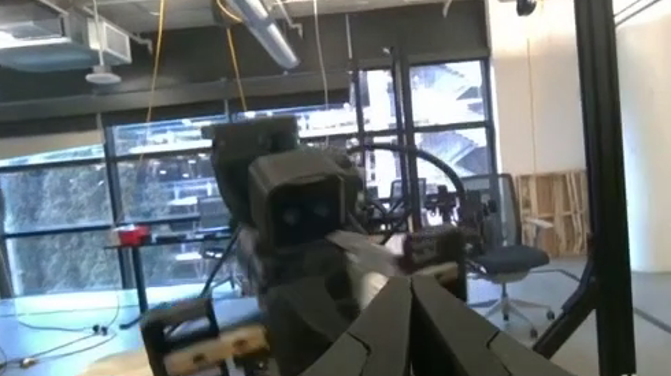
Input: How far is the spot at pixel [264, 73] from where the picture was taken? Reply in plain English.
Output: Along the camera's viewing axis, the spot at pixel [264, 73] is 4.68 m out.
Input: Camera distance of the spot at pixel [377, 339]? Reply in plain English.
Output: The spot at pixel [377, 339] has a depth from the camera of 0.07 m.
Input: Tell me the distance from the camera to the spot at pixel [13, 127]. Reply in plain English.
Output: The image puts the spot at pixel [13, 127] at a depth of 4.86 m.
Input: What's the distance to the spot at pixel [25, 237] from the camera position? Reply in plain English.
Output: Along the camera's viewing axis, the spot at pixel [25, 237] is 4.88 m out.
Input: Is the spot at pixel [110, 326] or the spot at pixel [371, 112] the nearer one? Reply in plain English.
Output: Of the spot at pixel [110, 326] and the spot at pixel [371, 112], the camera is closer to the spot at pixel [110, 326].
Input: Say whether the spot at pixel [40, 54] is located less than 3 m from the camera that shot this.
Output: No
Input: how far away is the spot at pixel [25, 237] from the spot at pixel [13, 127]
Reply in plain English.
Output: Between the spot at pixel [13, 127] and the spot at pixel [25, 237], the distance is 1.14 m.
